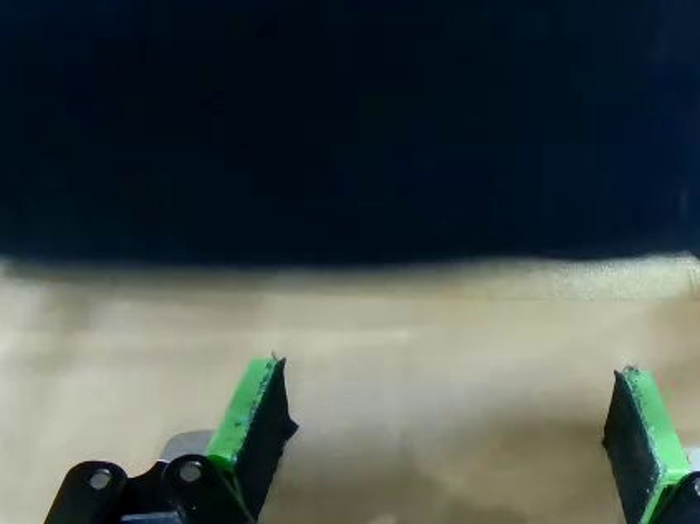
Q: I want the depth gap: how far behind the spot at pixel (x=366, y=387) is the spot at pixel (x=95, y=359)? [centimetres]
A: Just about 4.3 cm.
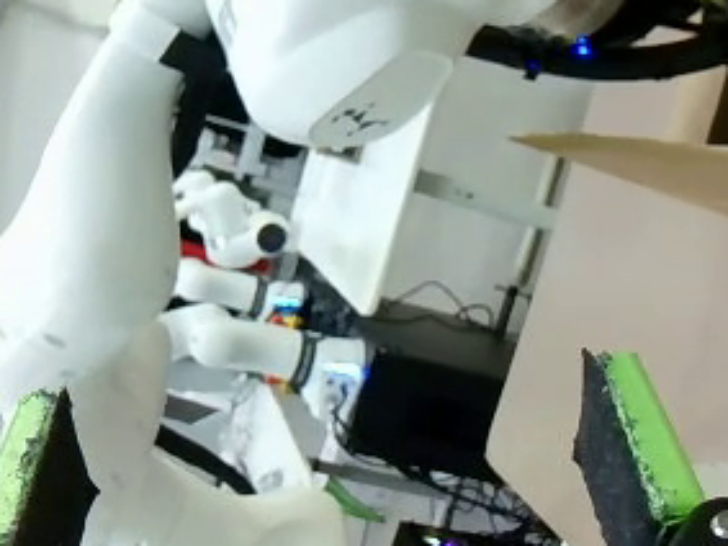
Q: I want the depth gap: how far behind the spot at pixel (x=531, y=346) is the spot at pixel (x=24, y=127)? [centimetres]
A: Just about 411.5 cm.
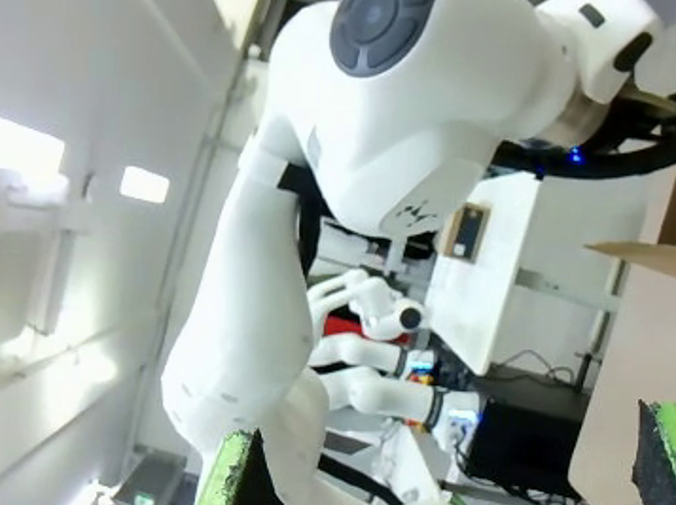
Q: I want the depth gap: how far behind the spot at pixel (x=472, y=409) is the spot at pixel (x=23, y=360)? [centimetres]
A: Just about 104.3 cm.
